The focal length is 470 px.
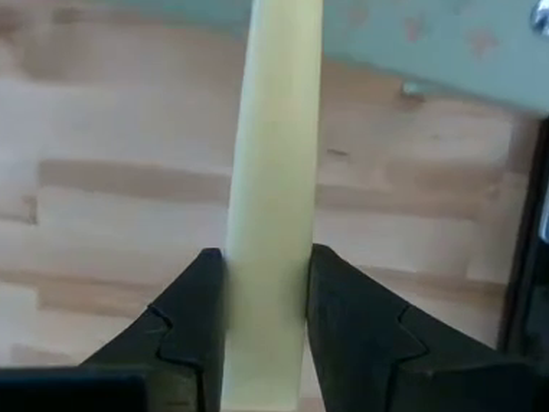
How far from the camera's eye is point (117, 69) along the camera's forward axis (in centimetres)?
26.0

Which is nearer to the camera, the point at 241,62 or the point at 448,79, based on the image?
the point at 448,79

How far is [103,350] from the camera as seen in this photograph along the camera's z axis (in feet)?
0.204

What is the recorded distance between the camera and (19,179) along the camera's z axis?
10.95 inches

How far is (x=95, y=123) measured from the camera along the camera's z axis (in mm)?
267

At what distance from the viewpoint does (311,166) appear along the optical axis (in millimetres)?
103

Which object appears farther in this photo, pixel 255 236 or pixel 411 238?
pixel 411 238

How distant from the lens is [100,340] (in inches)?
11.66

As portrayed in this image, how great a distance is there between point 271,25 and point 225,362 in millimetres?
73

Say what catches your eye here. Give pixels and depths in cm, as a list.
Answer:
- pale yellow knife handle (275, 153): 10.1 cm

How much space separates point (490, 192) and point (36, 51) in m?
0.266

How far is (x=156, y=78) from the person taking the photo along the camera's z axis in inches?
10.20

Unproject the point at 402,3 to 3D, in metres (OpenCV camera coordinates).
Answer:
(0.031, -0.050, 0.118)

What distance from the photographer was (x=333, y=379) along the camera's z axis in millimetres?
84

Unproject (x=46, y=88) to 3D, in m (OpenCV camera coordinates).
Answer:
(-0.135, -0.070, 0.265)

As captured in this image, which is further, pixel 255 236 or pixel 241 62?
pixel 241 62

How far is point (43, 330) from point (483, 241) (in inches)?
10.76

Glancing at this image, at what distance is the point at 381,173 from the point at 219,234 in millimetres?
97
